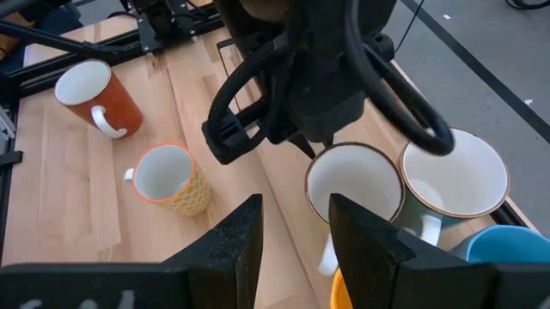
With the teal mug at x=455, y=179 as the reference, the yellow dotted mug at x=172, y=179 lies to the left in the picture.
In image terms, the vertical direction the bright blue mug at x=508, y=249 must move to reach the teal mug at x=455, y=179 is up.
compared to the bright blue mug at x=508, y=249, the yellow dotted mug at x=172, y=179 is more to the left in this shot.
